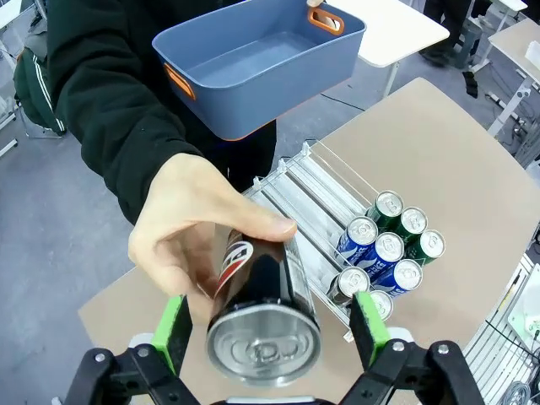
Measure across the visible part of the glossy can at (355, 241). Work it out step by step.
True size ≈ 4.8 cm
Edge pixels: (343, 233), (368, 249)
Size in pixels = √((368 − 343)² + (249 − 233)²) = 30 px
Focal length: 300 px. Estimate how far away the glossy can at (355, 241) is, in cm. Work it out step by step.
Distance = focal length × true size ÷ size in pixels = 300 × 4.8 ÷ 30 = 48.0 cm
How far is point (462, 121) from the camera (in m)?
0.788
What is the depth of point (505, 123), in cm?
197.9
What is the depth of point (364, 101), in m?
2.049
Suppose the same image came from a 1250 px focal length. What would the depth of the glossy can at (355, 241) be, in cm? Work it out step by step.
Distance = focal length × true size ÷ size in pixels = 1250 × 4.8 ÷ 30 = 200.0 cm
